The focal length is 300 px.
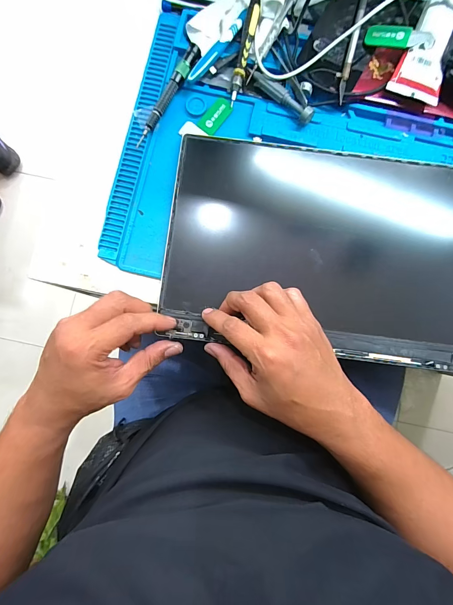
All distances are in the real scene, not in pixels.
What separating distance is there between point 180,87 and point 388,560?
48.1cm

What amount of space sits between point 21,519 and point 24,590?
120 millimetres

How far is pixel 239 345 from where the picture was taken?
10.04 inches

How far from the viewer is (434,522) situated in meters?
0.25

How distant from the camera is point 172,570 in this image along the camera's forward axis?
0.606ft

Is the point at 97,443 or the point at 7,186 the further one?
the point at 7,186

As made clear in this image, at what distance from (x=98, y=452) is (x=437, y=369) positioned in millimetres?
460

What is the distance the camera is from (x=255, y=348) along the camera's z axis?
244mm

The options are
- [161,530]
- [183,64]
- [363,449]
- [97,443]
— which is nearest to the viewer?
[161,530]

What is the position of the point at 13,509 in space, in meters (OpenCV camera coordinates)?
(-0.199, 0.193, 0.276)

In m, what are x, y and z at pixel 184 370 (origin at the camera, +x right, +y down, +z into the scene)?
(-0.072, 0.115, 0.504)

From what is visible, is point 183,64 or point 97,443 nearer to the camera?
point 183,64

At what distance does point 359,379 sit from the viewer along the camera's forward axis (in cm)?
54.2

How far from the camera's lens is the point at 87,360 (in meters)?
0.25

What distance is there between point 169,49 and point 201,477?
1.538 ft

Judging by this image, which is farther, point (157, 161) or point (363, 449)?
point (157, 161)

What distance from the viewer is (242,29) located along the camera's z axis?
1.114ft

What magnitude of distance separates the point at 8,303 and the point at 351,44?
1.23m

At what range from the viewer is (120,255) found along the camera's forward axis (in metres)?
0.33

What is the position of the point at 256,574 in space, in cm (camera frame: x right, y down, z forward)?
(1.9, 17.1, 18.5)

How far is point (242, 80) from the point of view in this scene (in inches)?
13.39

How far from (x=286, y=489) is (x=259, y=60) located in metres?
0.44

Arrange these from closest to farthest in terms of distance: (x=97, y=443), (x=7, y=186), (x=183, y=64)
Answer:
(x=183, y=64), (x=97, y=443), (x=7, y=186)
